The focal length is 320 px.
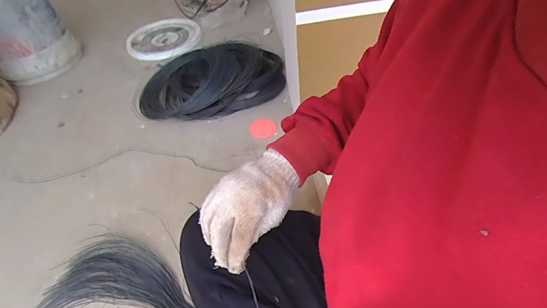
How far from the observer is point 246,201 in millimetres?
326

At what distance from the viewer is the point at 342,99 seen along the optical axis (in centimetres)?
39.0

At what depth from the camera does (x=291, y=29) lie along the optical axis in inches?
40.94

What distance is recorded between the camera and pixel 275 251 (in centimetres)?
45.3

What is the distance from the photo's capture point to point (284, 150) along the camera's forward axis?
373 millimetres

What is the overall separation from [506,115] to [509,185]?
3.1cm

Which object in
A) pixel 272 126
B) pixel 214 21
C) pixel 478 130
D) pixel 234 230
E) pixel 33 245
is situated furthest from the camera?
pixel 214 21

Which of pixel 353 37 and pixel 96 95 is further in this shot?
pixel 96 95

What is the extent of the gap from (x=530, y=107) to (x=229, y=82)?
2.823 ft

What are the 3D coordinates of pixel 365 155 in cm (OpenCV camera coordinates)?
(6.6, 0.1, 23.1)

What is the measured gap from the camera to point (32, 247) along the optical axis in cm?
69.4

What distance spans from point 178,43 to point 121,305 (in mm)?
931

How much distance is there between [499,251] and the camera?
0.472 ft

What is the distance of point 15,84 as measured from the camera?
1.021 m

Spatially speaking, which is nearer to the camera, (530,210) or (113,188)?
(530,210)

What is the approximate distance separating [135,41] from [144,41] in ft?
0.105

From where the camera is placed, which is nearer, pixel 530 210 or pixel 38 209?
pixel 530 210

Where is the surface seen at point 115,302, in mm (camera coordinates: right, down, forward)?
(-289, 273, 590)

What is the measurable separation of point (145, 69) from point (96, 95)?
17.7 cm

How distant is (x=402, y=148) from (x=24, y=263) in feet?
2.645

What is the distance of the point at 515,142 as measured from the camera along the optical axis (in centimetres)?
13.7

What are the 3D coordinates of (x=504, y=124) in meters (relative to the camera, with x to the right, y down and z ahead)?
(0.102, -0.013, 0.143)

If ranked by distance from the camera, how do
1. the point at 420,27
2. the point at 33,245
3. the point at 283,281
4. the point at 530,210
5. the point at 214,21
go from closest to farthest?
the point at 530,210
the point at 420,27
the point at 283,281
the point at 33,245
the point at 214,21
